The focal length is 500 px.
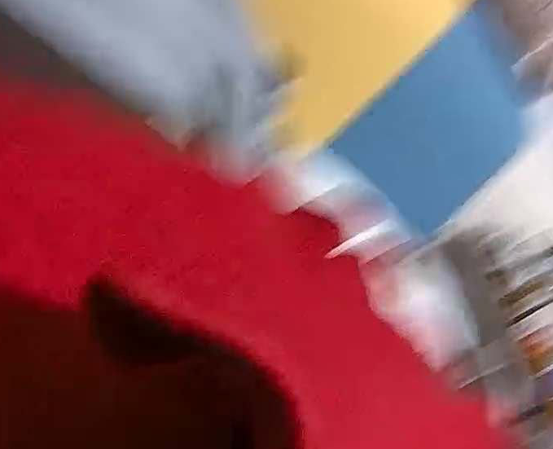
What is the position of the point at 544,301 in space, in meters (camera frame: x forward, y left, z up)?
(1.384, -0.834, -0.213)

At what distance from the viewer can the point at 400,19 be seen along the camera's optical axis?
0.820 metres

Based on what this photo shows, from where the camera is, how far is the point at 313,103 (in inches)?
34.13

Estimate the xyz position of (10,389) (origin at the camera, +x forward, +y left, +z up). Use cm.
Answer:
(12.1, 7.5, -4.4)

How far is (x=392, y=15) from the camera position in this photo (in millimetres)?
812

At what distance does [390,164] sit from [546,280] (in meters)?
0.823

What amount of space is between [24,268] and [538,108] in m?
1.170

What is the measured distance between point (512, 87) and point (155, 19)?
0.794 metres

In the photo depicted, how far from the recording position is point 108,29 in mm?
464

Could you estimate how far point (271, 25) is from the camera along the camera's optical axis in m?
0.773

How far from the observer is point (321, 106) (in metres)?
0.875

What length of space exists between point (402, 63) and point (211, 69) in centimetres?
43.5

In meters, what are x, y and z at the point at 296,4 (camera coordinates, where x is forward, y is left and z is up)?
(0.763, -0.032, 0.362)

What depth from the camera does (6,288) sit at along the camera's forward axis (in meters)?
0.142

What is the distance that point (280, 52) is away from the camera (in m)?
0.802

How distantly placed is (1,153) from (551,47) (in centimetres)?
106.8

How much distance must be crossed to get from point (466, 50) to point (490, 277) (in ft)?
2.637

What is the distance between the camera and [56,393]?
0.418 feet
